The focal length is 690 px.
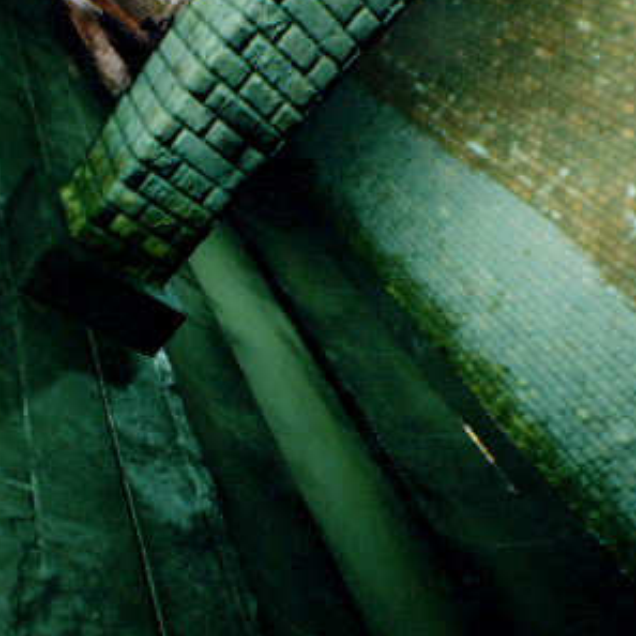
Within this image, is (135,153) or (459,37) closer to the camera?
(135,153)

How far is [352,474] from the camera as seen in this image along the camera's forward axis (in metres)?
4.92

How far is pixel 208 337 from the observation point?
14.6 ft

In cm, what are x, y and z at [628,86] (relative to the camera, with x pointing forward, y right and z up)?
(725, 285, 211)

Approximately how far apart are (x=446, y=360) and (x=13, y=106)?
4.98 meters

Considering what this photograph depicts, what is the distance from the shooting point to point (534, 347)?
22.6 ft

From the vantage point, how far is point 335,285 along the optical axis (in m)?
8.44

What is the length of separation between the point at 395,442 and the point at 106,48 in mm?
9760

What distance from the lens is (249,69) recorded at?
233 cm

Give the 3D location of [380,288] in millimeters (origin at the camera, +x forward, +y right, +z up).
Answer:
(8405, 686, 311)

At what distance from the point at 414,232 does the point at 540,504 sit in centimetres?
374

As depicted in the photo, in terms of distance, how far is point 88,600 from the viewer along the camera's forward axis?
1.45 metres

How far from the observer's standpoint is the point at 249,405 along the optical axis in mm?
4090

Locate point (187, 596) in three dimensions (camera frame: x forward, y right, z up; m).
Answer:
(1.73, -0.35, -0.75)

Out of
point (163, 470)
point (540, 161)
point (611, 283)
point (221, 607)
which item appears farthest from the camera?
point (540, 161)

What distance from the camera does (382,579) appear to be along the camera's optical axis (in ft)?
12.9

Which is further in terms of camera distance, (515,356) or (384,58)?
(384,58)

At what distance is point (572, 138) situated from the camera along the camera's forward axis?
763cm

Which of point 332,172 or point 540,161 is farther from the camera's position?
point 332,172

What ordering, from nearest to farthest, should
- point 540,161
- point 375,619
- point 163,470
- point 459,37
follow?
point 163,470 < point 375,619 < point 540,161 < point 459,37

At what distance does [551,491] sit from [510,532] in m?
0.61

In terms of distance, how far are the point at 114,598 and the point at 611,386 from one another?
558 centimetres

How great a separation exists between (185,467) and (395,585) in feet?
7.38
